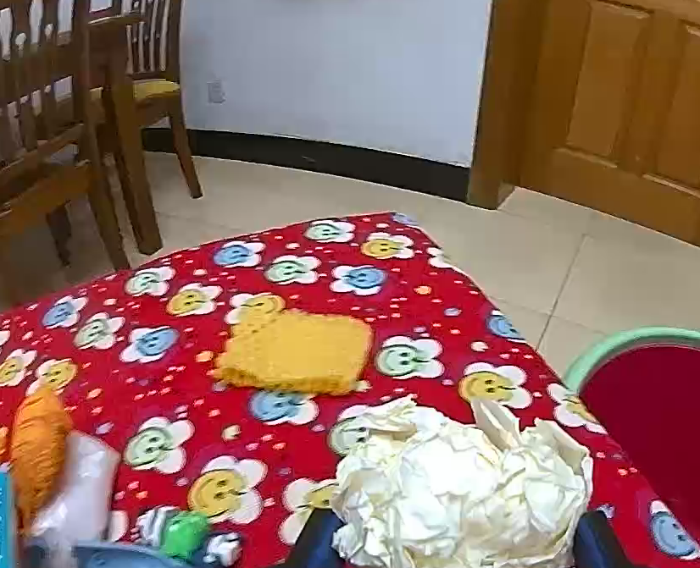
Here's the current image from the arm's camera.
### What distance is the spot at pixel (524, 92) from the camera at?
a: 1.57 metres
b: 0.59 metres
c: 2.55 metres
d: 0.96 metres
a

### Based on this photo, what's the distance between the spot at pixel (587, 227) and the spot at pixel (243, 107)?
a: 2.58 metres
b: 9.03 metres
c: 1.38 metres
d: 4.83 metres
c

### Tell which is farther away: the spot at pixel (374, 443) or the spot at pixel (243, 107).
a: the spot at pixel (243, 107)
b: the spot at pixel (374, 443)
a

### Report the depth value at the spot at pixel (153, 474).
a: 0.15 metres
b: 0.23 metres
b

